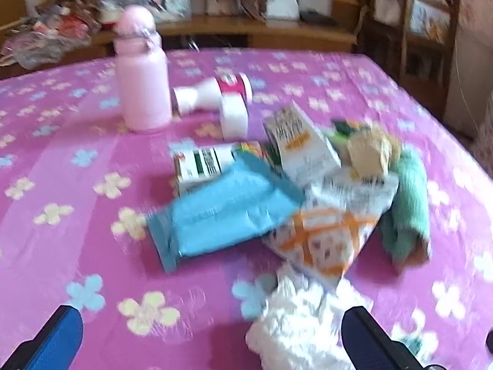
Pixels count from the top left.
Would turning the camera to the left make the green cloth located at (404, 224) drift toward the edge of the frame? Answer: yes
Suppose someone stood far beyond both objects, looking straight back toward the camera. Which would be nearer to them, the blue pouch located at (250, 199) or the white tissue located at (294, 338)? Answer: the blue pouch
Would the blue pouch take up less of the picture if it were relocated to the white tissue's position? Answer: no
If a marble started at the green cloth located at (404, 224) and rolled straight toward the right edge of the photo, would it cross the photo's centre line? Answer: no
